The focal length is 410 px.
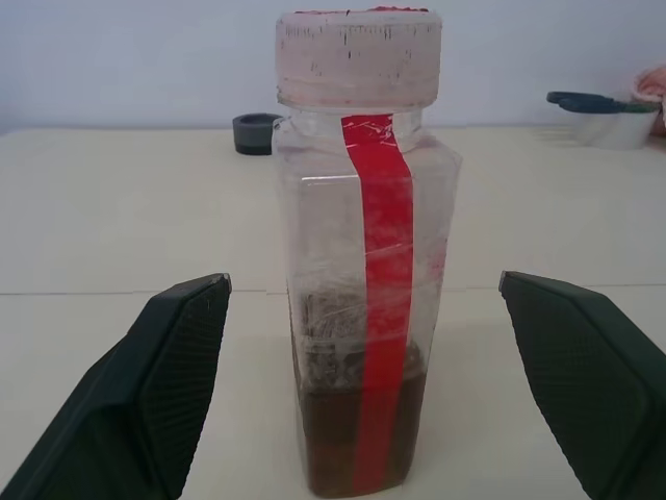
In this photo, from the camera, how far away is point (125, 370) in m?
0.061

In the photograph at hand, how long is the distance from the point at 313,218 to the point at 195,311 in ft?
0.111

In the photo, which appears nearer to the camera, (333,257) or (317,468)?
(333,257)

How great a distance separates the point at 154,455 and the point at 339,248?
5.8cm

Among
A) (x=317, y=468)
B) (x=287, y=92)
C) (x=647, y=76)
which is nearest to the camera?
(x=287, y=92)

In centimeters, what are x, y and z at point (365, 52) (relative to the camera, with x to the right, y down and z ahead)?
(0.7, -4.2, 8.5)

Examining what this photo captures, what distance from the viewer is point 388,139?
97mm

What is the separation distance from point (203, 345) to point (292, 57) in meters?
0.064

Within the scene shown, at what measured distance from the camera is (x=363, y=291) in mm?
107

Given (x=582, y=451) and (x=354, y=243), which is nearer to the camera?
(x=582, y=451)

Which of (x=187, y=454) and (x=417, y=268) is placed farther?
(x=417, y=268)

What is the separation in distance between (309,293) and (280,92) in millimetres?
51

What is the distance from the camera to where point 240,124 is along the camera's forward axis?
1.538 ft

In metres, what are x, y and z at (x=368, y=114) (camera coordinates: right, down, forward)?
(0.008, -0.032, 0.094)

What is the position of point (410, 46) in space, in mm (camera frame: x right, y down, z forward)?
(16, -44, 86)

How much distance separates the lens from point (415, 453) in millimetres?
162

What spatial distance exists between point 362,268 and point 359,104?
3.9cm

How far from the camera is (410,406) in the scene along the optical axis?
5.26 inches

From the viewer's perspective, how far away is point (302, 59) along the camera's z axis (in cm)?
8.9

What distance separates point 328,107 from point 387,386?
0.083 m

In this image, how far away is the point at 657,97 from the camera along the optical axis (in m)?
0.480

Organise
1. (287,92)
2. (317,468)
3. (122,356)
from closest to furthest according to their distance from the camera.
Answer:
(122,356) < (287,92) < (317,468)

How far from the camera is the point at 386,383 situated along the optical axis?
0.125m
